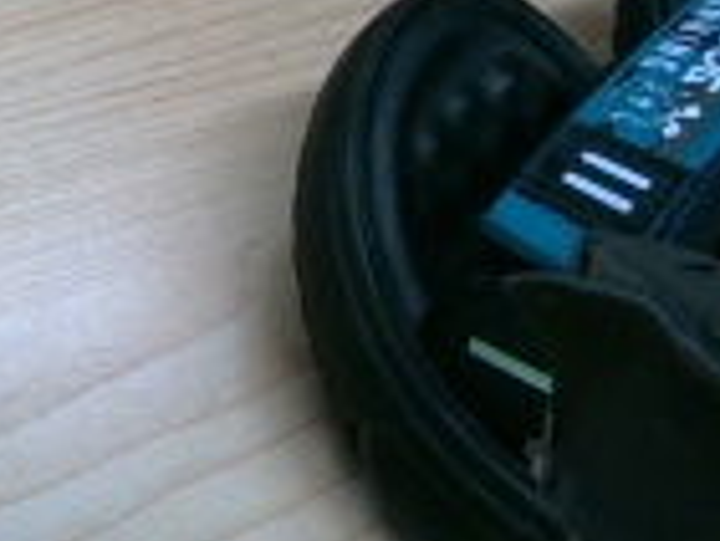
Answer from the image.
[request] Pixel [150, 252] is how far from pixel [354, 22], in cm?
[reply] 8.1 cm
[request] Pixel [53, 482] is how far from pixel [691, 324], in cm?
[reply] 10.5 cm
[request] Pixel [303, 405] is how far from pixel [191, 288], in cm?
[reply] 2.9 cm
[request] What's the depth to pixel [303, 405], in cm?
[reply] Roughly 18.8 cm.
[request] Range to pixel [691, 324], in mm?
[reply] 94 mm from the camera.
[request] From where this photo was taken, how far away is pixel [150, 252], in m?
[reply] I'd estimate 0.195 m.
